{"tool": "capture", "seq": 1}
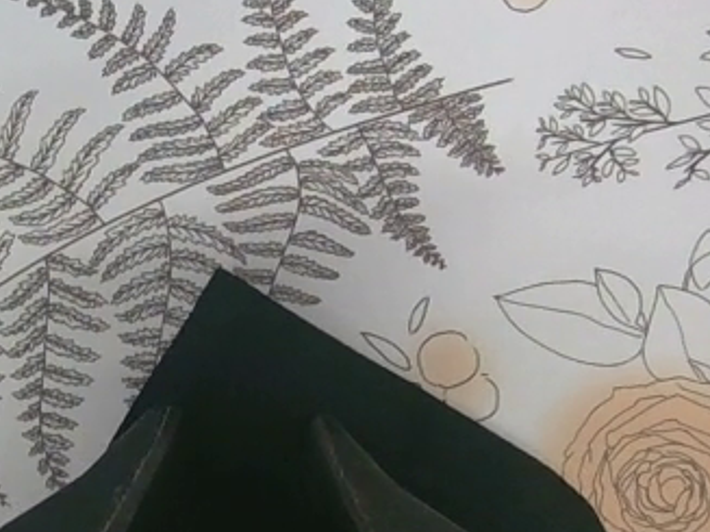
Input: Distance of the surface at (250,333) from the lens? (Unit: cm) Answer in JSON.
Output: {"estimate_cm": 15.1}
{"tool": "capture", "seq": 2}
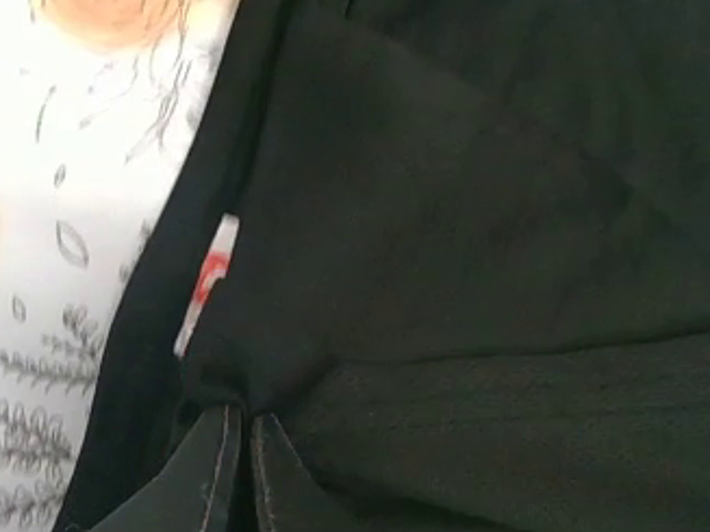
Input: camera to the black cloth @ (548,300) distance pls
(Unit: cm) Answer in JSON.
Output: {"estimate_cm": 18.3}
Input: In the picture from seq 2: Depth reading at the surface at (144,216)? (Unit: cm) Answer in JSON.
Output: {"estimate_cm": 17.7}
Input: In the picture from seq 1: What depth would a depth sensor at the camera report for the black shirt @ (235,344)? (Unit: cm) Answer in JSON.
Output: {"estimate_cm": 15.1}
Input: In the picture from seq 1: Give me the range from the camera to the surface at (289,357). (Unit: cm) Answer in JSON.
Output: {"estimate_cm": 15.0}
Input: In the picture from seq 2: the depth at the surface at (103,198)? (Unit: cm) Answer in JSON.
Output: {"estimate_cm": 17.6}
